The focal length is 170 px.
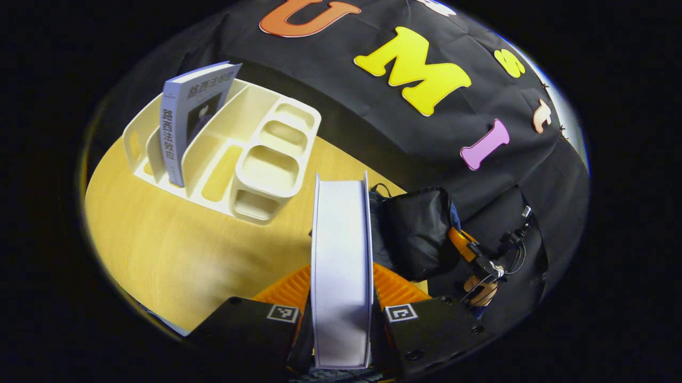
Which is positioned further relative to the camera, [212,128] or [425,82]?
[425,82]

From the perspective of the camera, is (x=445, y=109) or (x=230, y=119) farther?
(x=445, y=109)

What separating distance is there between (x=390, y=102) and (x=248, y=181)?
1.700ft

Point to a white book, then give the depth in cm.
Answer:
[341,250], 10.8 cm

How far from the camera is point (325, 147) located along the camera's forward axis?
2.001 feet

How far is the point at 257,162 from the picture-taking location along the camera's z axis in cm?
24.2

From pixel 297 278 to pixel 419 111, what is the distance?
2.049 ft

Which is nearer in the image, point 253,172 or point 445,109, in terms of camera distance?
point 253,172

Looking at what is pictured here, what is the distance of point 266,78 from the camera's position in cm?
41.1

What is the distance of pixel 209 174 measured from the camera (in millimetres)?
293

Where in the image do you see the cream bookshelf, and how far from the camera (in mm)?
(250, 160), 236 mm

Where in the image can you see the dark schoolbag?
[421,234]

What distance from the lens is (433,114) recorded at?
470 millimetres

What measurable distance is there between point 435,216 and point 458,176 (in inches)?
17.59

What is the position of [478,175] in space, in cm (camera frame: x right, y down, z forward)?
(64.2, -9.6, 58.5)

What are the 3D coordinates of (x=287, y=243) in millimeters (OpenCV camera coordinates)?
(-112, 122, 335)

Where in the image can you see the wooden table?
(176, 250)

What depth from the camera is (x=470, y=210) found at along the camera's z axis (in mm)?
672

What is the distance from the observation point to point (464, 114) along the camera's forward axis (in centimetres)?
42.8

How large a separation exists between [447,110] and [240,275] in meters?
0.790

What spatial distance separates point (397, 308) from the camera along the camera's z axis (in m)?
0.062
